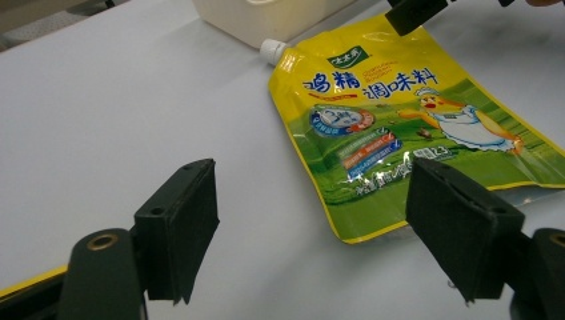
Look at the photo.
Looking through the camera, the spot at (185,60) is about 28.7 cm away.
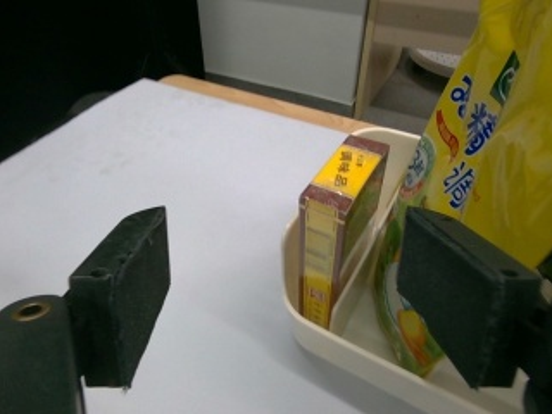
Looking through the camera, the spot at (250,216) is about 33.8 cm away.
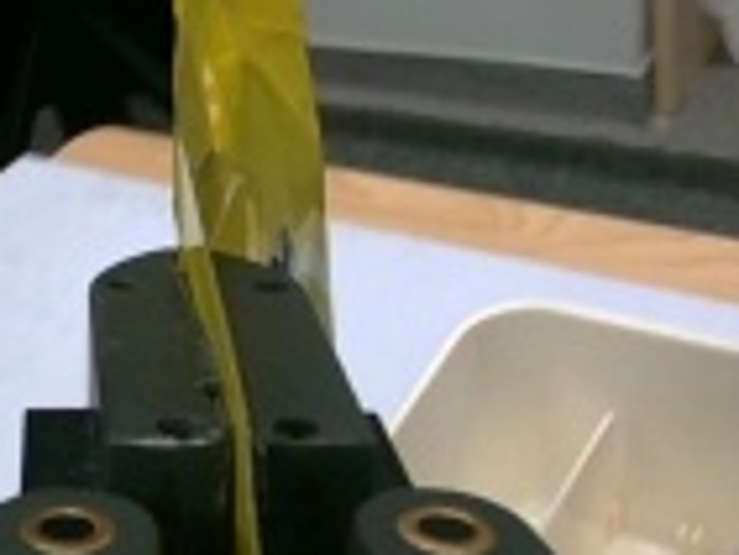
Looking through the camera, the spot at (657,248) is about 54.2 cm away.
